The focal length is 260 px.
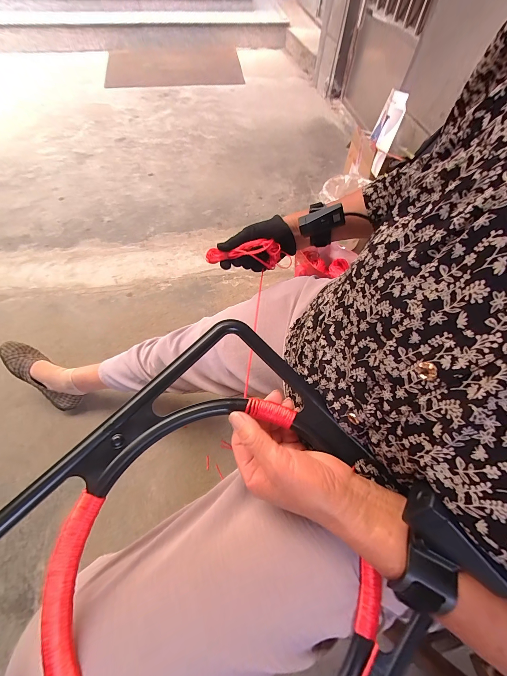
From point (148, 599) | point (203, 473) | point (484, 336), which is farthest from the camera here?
point (203, 473)

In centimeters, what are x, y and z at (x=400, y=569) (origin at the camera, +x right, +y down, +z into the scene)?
(10.9, 17.2, 19.6)

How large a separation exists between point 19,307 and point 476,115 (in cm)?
135.2

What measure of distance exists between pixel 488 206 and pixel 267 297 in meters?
0.327

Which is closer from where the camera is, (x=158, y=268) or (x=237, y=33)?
(x=158, y=268)

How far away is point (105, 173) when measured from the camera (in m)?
1.534

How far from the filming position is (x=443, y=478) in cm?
17.1

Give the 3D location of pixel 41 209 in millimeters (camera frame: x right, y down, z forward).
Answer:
(-1133, -687, 1409)

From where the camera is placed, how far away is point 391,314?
0.649ft

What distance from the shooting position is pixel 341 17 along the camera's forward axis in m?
1.403

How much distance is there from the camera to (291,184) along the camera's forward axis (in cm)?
135.7

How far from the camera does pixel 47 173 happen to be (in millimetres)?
1571

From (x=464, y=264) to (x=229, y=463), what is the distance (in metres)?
0.723

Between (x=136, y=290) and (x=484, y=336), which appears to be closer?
(x=484, y=336)

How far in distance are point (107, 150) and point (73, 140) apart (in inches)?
13.50

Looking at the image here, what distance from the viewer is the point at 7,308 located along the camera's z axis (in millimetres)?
1020

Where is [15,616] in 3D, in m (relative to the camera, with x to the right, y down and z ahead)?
(-0.528, 0.618, 0.584)

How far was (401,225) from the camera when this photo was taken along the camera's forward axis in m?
0.208

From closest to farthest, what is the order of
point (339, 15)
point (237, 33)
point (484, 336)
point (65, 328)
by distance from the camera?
1. point (484, 336)
2. point (65, 328)
3. point (339, 15)
4. point (237, 33)

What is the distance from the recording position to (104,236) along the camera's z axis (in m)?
1.292

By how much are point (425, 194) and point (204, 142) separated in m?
1.745

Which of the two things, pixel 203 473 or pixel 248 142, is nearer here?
pixel 203 473

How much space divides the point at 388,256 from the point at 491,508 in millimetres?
172
